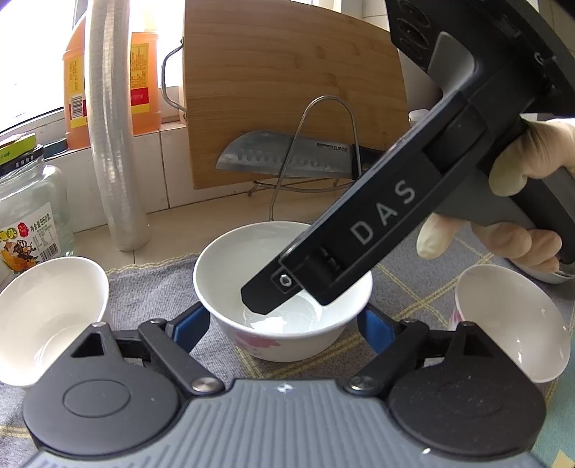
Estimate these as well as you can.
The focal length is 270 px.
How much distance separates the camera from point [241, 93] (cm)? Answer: 25.5 cm.
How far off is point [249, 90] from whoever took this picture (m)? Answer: 0.258 m.
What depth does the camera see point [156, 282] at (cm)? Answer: 21.2 cm.
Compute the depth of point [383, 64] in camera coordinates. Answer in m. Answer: 0.340 m.
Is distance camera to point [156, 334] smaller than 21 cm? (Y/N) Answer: Y.
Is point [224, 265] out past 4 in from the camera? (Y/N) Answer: Y.
